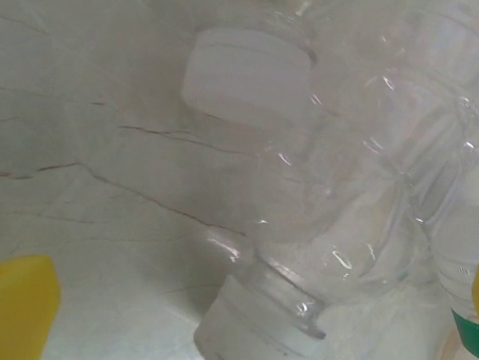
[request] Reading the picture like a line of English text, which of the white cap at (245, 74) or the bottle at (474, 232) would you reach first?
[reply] The white cap.
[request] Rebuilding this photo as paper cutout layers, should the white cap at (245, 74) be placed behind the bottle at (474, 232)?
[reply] No.
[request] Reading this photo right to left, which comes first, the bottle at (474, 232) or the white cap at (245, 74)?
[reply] The bottle.
